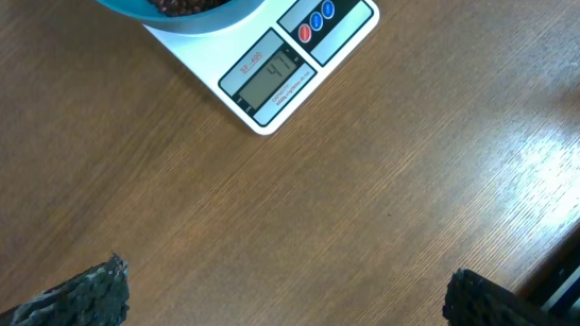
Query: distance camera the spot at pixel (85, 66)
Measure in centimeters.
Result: 32.1 cm, roughly.
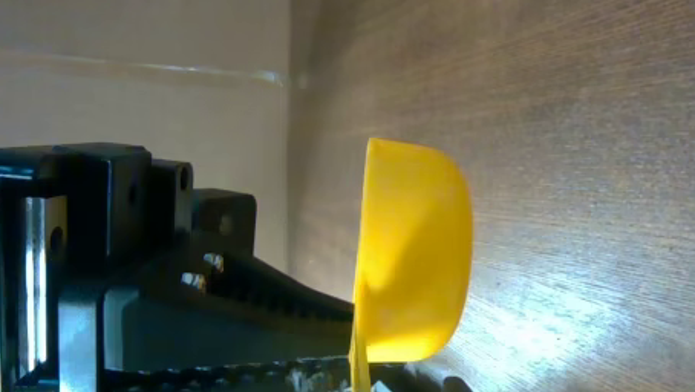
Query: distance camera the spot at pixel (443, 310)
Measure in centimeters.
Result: 12.4 cm, roughly.
